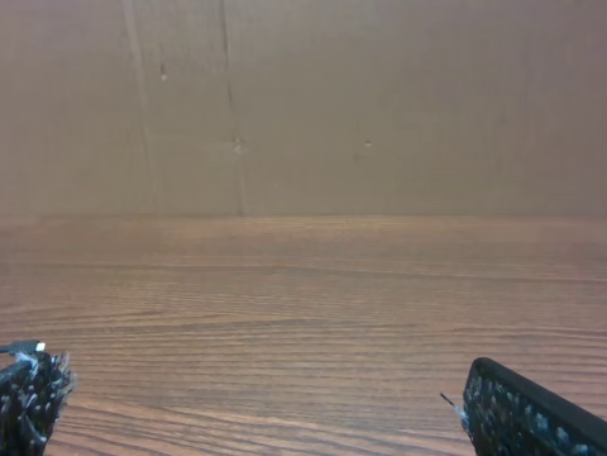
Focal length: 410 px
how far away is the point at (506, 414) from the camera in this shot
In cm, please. 8.4 cm
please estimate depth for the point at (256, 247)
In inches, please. 21.8 in
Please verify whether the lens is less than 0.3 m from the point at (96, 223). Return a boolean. False
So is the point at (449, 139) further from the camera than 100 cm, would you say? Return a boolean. False
